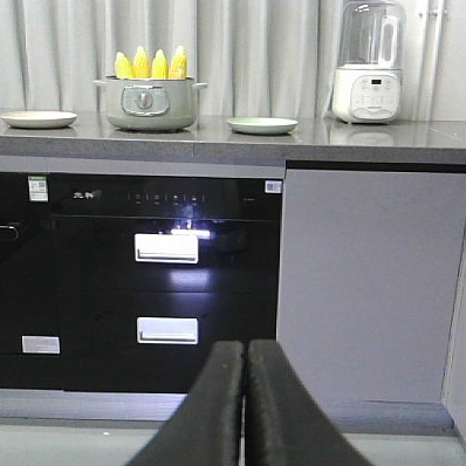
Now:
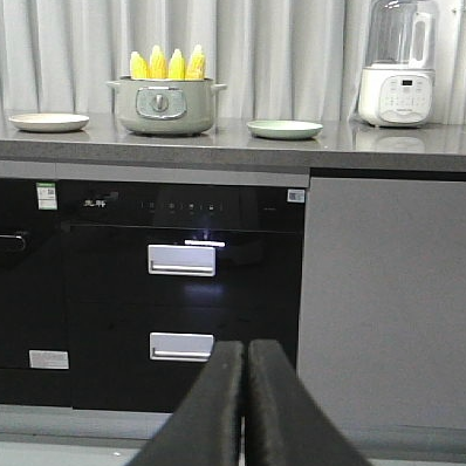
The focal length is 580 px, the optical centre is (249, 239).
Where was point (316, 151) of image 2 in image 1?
[291, 145]
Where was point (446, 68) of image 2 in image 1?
[414, 68]
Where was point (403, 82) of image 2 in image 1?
[373, 81]
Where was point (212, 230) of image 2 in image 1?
[195, 219]
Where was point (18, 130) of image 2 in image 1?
[8, 127]
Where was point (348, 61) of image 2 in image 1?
[322, 61]
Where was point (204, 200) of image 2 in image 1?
[187, 192]
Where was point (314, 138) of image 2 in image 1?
[289, 133]
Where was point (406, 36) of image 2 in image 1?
[376, 38]
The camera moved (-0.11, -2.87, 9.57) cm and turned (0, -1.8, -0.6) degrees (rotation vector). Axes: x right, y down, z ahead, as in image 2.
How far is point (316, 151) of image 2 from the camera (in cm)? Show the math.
Same point in image 1: (291, 145)
Lens distortion: small
With the camera's turn undone = (291, 145) rotated by (0, 1.8, 0.6) degrees = (310, 145)
Shift in x = 310 − 316 = -6 px, too small to triangulate
Estimated depth ≈ 129.0 cm
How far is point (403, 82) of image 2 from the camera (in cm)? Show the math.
Same point in image 1: (373, 81)
Lens distortion: small
With the camera's turn undone = (373, 81) rotated by (0, 1.8, 0.6) degrees = (394, 81)
Shift in x = 394 − 403 = -9 px, too small to triangulate
Estimated depth ≈ 163.9 cm
